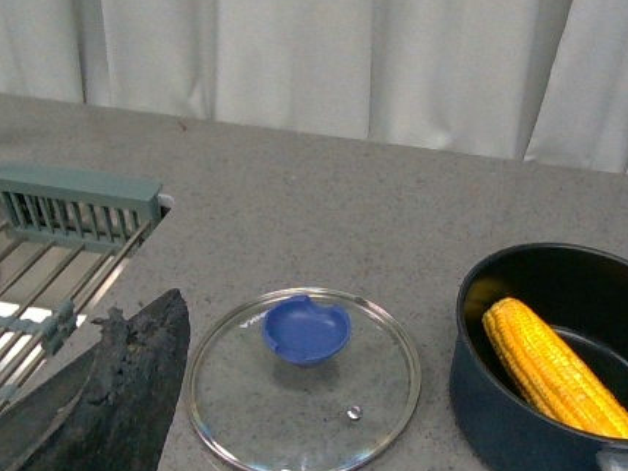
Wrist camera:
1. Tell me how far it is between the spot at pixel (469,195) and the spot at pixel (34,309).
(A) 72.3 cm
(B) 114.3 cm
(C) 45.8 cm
(C) 45.8 cm
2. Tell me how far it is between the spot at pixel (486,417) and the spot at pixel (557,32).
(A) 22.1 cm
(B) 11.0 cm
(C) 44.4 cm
(C) 44.4 cm
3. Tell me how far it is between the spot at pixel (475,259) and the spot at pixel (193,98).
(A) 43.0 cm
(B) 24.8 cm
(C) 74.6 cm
(A) 43.0 cm
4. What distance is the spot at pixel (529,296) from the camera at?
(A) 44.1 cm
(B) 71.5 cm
(A) 44.1 cm
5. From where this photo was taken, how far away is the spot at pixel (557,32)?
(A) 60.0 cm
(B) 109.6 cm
(A) 60.0 cm
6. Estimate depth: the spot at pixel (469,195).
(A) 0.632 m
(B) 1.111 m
(A) 0.632 m
